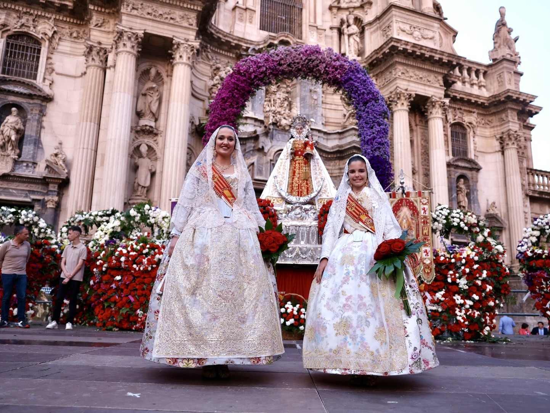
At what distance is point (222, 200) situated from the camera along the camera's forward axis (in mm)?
3712

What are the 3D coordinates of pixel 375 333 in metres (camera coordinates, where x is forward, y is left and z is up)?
(3.31, -0.77, -0.97)

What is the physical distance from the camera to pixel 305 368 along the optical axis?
356cm

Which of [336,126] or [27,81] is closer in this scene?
[27,81]

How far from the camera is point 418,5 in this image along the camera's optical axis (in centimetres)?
2073

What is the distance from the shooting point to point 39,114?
14739 millimetres

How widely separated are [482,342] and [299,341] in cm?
341

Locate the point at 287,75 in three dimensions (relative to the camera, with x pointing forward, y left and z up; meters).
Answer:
(10.90, -0.32, 3.30)

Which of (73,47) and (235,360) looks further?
(73,47)

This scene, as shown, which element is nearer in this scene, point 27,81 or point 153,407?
point 153,407

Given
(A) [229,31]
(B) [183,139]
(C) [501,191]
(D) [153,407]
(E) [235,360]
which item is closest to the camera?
(D) [153,407]

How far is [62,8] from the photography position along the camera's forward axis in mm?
15413

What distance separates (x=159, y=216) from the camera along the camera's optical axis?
931 centimetres

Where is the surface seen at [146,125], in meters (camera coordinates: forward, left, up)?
(14.92, 4.45, 2.81)

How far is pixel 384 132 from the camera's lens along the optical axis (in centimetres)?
1115

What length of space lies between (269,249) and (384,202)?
117 cm

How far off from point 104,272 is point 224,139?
547 cm

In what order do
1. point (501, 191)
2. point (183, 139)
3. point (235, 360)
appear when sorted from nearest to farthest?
point (235, 360)
point (183, 139)
point (501, 191)

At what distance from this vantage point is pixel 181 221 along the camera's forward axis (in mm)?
3706

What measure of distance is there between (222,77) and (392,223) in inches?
585

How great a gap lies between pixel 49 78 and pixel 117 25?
10.6ft

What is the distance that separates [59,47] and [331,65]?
10.5 metres

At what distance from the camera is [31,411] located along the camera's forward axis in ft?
7.34
